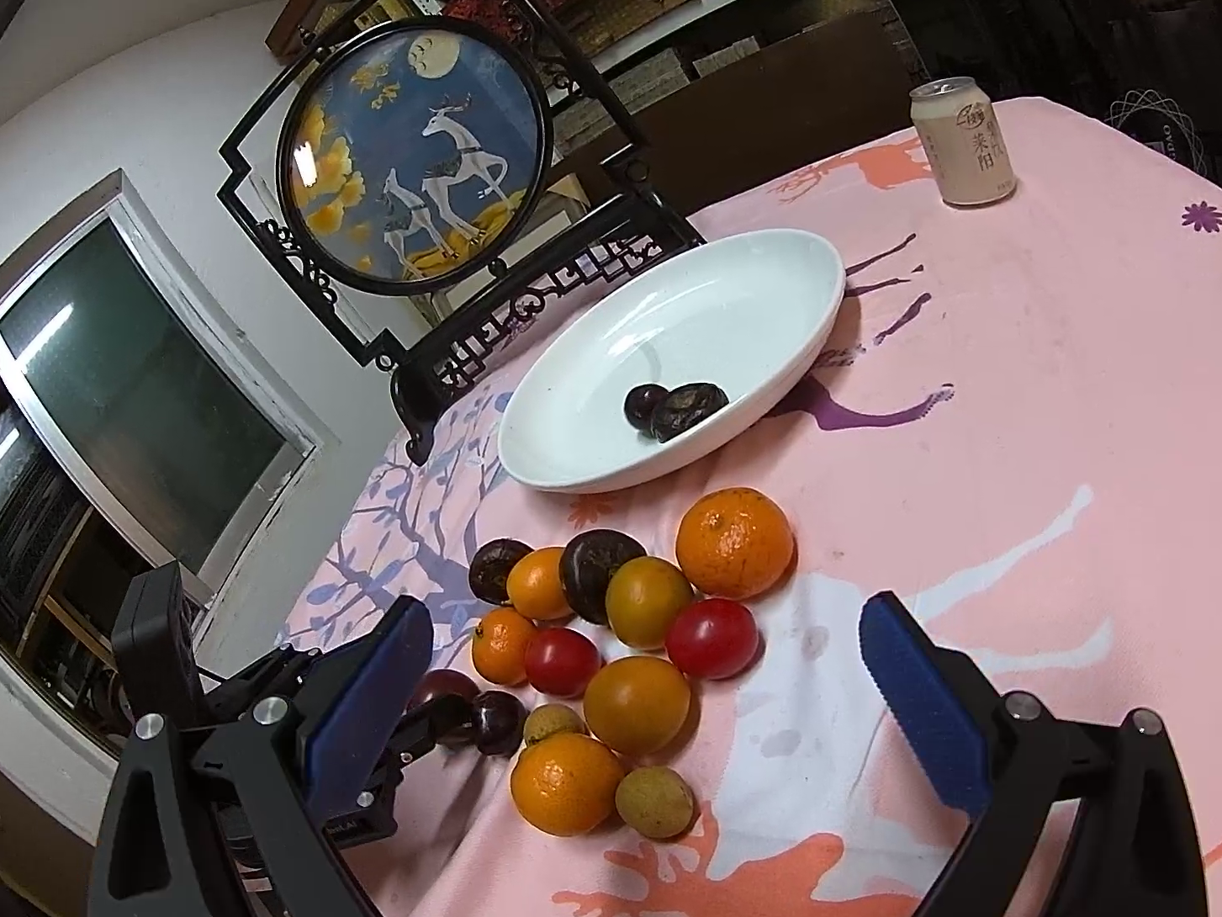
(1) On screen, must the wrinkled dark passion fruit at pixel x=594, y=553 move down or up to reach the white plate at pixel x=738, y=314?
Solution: Up
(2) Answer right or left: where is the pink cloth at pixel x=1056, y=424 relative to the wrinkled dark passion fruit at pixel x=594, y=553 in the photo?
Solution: Right
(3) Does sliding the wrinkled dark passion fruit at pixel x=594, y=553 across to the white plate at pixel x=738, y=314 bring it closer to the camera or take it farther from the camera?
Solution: Farther
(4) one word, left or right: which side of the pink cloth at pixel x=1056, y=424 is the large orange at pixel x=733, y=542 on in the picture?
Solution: Left
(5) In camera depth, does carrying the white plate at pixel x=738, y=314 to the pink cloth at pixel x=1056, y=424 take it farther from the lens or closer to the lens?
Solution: Closer
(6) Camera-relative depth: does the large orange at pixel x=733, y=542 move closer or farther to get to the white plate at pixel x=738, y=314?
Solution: Farther
